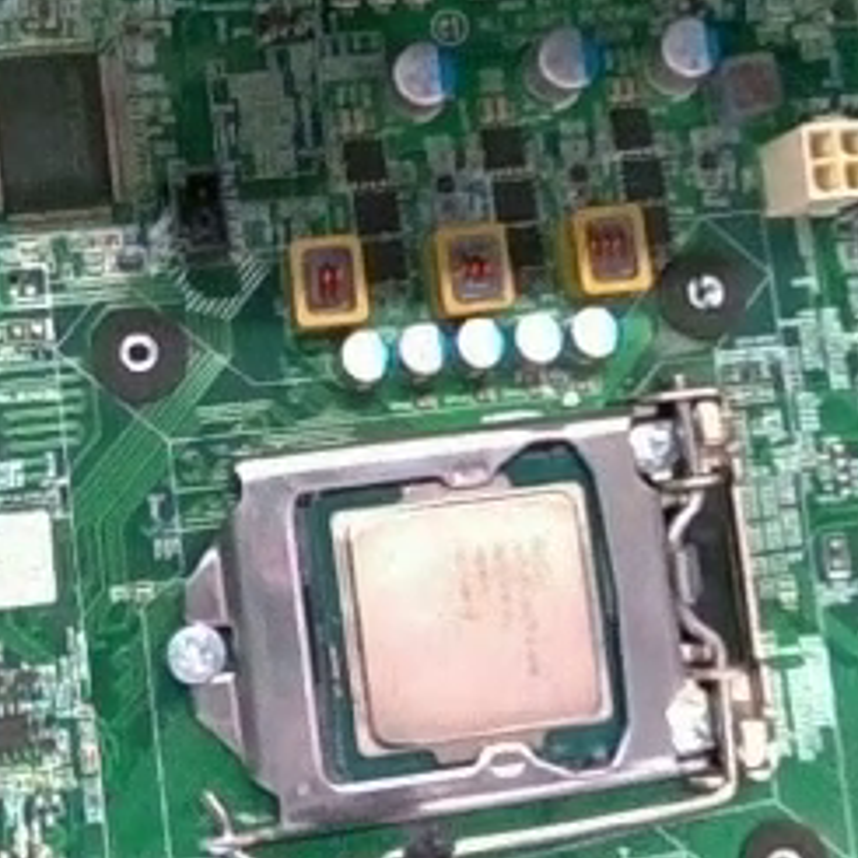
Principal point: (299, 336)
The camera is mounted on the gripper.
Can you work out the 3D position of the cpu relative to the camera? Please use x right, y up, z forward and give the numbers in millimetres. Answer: [22, -36, 171]
